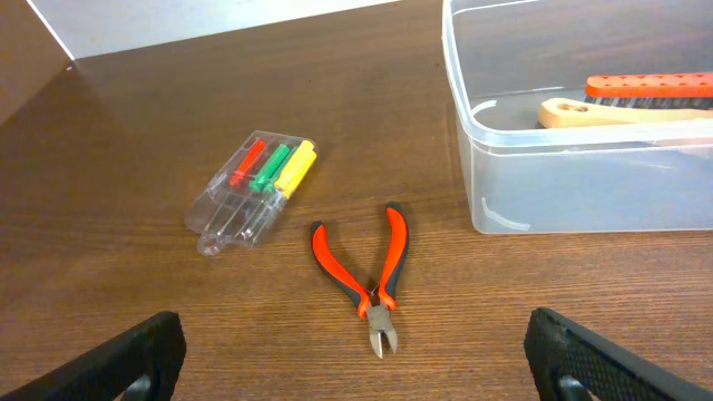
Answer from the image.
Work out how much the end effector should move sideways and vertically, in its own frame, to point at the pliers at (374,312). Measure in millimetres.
It's 11 mm to the right and 85 mm down in the gripper's frame.
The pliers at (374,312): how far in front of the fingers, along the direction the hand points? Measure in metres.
Approximately 0.097 m.
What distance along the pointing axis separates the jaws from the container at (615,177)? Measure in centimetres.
10.6 cm or so.
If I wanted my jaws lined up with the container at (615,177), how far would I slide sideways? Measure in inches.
5.4 in to the right, approximately.
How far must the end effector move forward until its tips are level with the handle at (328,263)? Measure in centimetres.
Roughly 13.2 cm.
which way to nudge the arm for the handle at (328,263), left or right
Hmm, left.
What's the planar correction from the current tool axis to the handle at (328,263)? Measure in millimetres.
To center the handle at (328,263) on the tool axis, the gripper moves 19 mm to the left and 74 mm down.
